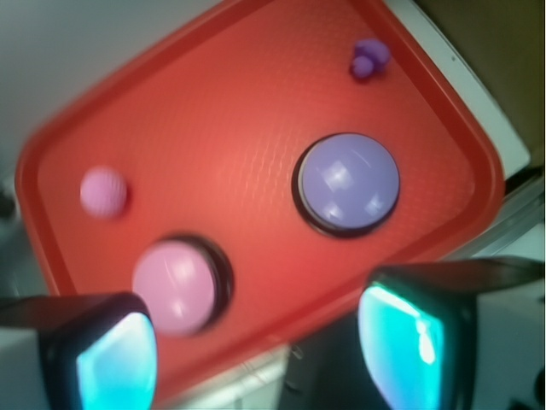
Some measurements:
what is distance between the pink domed button at pixel (176, 286) and the tiny knobbly purple toy at pixel (368, 59)
Answer in centimetres.
24.8
is the tiny knobbly purple toy thinner than 5 centimeters across
Yes.
Find the true width of the pink dimpled golf ball. Answer in centimetres.
4.0
Which is further into the scene, the purple button at pixel (348, 182) or the pink dimpled golf ball?
pink dimpled golf ball
